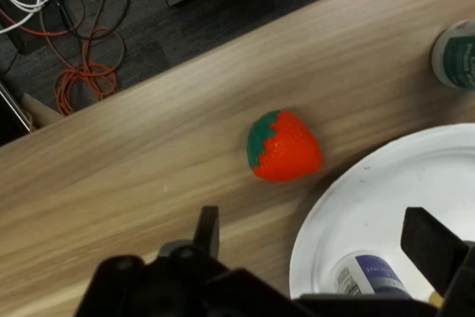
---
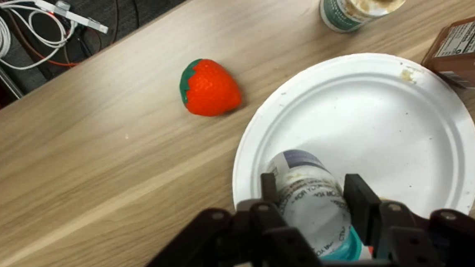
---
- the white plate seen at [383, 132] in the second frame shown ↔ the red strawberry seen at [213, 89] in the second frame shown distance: 15.7 centimetres
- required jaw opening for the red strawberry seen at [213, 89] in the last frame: 4.4 centimetres
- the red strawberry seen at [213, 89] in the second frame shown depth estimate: 23.0 centimetres
